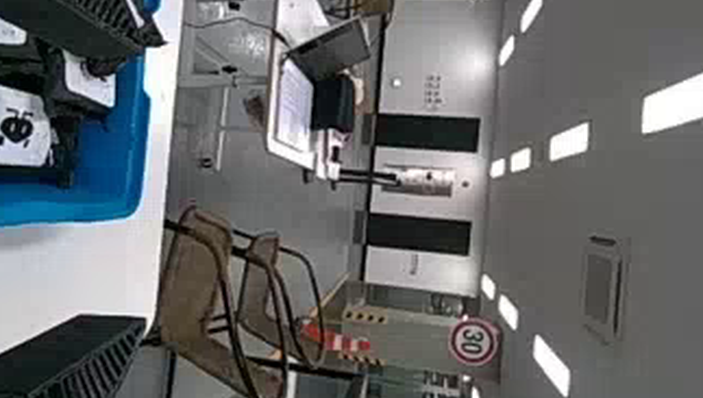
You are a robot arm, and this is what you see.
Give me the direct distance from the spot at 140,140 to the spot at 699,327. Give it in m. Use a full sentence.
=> The spot at 140,140 and the spot at 699,327 are 3.38 m apart.
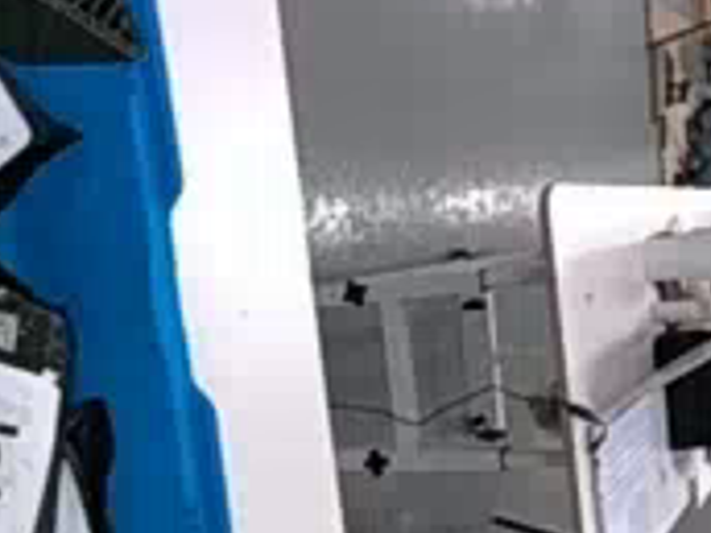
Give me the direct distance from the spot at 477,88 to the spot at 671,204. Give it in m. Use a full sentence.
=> The spot at 477,88 and the spot at 671,204 are 1.18 m apart.
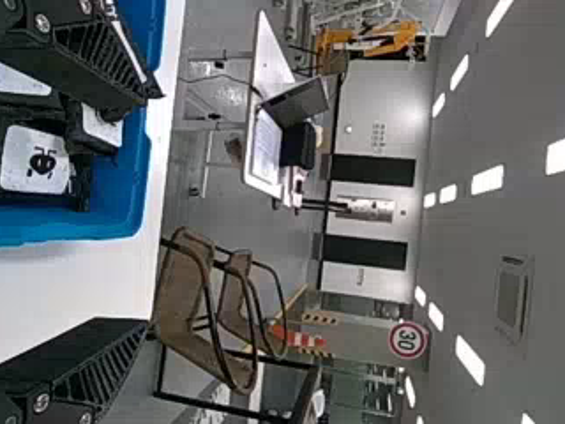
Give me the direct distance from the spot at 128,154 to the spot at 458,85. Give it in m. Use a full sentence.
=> The spot at 128,154 and the spot at 458,85 are 8.42 m apart.
